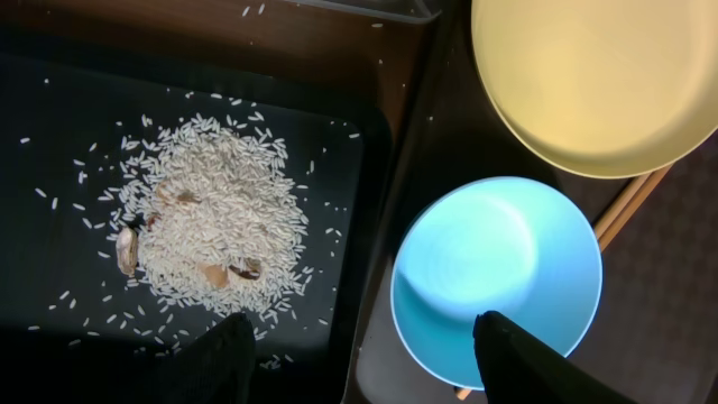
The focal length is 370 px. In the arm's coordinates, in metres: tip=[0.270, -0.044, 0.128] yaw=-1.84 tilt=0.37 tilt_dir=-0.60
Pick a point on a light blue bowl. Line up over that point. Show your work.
Light blue bowl: pixel (499, 251)
Where the gripper would land: (332, 234)
Gap right in the picture ≈ 0.110 m
Gap up in the picture ≈ -0.013 m
Picture right, in the arm's axes = (cos(yaw), sin(yaw)) = (cos(-1.84), sin(-1.84)) = (-0.266, -0.964)
Picture up, in the arm's axes = (-sin(yaw), cos(yaw)) = (0.964, -0.266)
Move = gap right × picture right + gap up × picture up = 0.110 × (-0.266, -0.964) + (-0.013) × (0.964, -0.266) = (-0.042, -0.103) m
Goal = tip + move = (0.270, -0.044) + (-0.042, -0.103) = (0.228, -0.147) m
Length of the move = √((-0.042)² + (-0.103)²) = 0.111 m
Already lined up (within 0.02 m)? 0.111 ≥ 0.02, so no
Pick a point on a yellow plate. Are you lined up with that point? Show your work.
Yellow plate: pixel (599, 66)
Where the gripper would land: (332, 234)
Gap right in the picture ≈ 0.173 m
Gap up in the picture ≈ 0.108 m
Picture right, in the arm's axes = (cos(yaw), sin(yaw)) = (cos(-1.84), sin(-1.84)) = (-0.266, -0.964)
Picture up, in the arm's axes = (-sin(yaw), cos(yaw)) = (0.964, -0.266)
Move = gap right × picture right + gap up × picture up = 0.173 × (-0.266, -0.964) + 0.108 × (0.964, -0.266) = (0.058, -0.195) m
Goal = tip + move = (0.270, -0.044) + (0.058, -0.195) = (0.328, -0.239) m
Length of the move = √(0.058² + (-0.195)²) = 0.203 m
Lined up (within 0.02 m)? 0.203 ≥ 0.02, so no
